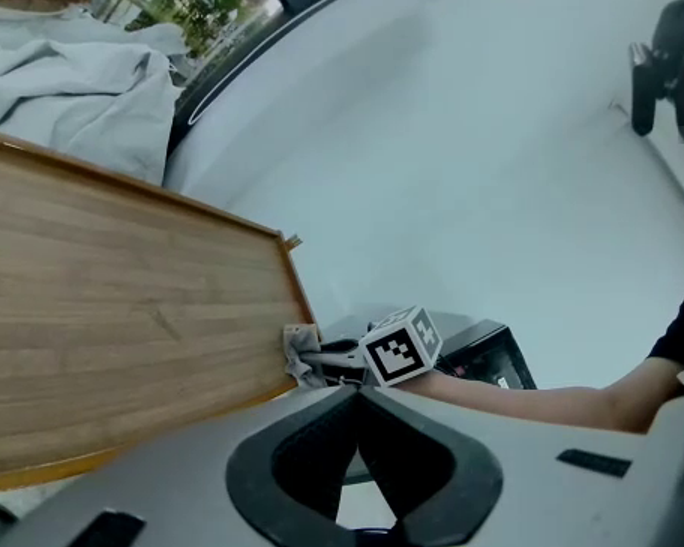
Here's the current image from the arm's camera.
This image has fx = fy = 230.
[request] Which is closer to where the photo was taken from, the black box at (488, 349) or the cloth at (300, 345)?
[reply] the cloth
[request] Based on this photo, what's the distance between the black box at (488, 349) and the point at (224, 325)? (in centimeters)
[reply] ~80.3 cm
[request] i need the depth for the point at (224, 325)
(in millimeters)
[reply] ~265 mm
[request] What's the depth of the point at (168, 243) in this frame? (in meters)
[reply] ~0.244 m
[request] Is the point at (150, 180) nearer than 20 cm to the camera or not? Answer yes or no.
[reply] no
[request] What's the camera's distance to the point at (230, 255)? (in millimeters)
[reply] ~331 mm
